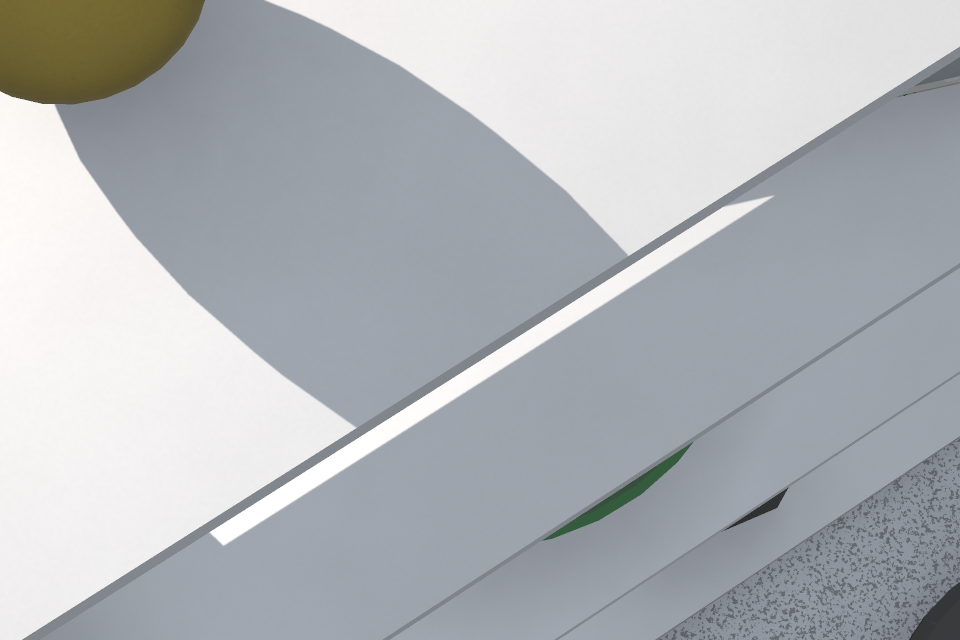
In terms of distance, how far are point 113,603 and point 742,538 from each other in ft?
1.355

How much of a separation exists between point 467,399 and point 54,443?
197mm

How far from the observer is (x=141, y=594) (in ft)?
1.670

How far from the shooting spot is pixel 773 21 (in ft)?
1.168

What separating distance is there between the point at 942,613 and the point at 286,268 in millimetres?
565

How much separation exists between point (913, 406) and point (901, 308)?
18.3 cm

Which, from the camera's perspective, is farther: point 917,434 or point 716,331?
point 917,434

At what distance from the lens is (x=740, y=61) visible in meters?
0.354

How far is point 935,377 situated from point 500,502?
0.241 metres

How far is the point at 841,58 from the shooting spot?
35.4 centimetres

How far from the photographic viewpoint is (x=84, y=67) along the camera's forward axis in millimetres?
323

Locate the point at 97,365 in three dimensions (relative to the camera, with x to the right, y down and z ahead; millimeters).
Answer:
(-59, 7, 339)

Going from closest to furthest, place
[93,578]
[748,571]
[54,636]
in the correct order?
1. [93,578]
2. [54,636]
3. [748,571]

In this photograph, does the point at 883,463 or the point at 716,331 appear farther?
the point at 883,463

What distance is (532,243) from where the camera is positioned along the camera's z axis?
345 millimetres

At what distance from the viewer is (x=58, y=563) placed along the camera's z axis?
330mm

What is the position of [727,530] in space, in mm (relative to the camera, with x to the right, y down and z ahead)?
(98, 83, 876)

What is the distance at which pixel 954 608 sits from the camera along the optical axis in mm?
854

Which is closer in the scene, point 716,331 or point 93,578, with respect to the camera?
point 93,578

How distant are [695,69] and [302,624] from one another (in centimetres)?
20.3

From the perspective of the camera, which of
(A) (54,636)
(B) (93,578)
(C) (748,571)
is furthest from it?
(C) (748,571)

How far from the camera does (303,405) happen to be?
1.106 ft

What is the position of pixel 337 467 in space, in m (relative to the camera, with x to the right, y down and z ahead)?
(-0.033, 0.035, 0.518)
